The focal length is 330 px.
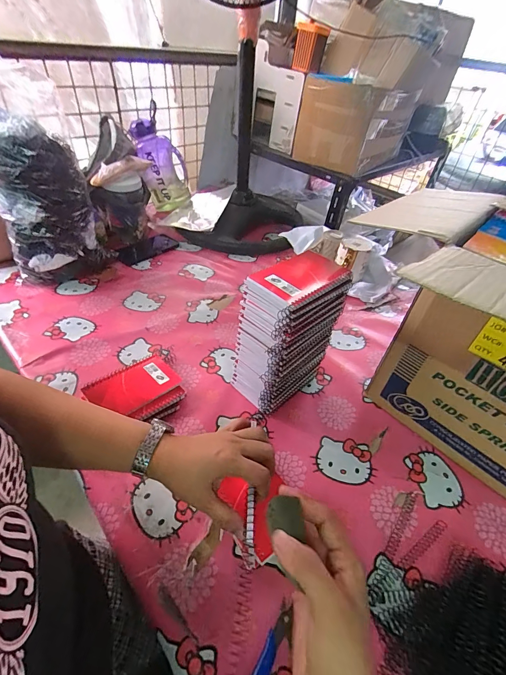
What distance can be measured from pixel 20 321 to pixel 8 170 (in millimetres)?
270

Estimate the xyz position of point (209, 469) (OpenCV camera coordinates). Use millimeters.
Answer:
(-45, 135, 336)

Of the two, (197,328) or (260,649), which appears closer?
(260,649)

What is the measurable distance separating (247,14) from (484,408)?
85.2 cm

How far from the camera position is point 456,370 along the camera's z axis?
0.43 metres

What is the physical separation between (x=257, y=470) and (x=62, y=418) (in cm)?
21.2

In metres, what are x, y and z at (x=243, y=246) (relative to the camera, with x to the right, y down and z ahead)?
(-0.026, -0.249, 0.900)

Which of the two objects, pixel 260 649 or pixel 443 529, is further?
pixel 443 529

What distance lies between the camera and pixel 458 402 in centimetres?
45.3

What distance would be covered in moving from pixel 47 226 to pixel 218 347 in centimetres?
41.5

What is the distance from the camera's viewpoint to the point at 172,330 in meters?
0.67

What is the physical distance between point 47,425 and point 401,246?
1.50 meters

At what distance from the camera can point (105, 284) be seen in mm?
748

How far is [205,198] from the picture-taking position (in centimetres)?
112.6

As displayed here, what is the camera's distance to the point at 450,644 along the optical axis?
0.33 metres

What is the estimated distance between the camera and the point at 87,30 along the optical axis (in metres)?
1.20

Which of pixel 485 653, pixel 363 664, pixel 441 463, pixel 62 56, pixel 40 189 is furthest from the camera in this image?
pixel 62 56

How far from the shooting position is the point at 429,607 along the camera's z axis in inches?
14.27

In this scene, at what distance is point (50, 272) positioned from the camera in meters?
0.70

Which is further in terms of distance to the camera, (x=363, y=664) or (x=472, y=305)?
(x=472, y=305)

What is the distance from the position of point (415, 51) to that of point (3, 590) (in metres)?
1.28

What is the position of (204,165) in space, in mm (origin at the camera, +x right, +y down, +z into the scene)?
(-188, -665, 1277)

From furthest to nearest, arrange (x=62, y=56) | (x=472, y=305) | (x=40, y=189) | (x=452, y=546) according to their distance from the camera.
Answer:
(x=62, y=56) > (x=40, y=189) > (x=452, y=546) > (x=472, y=305)
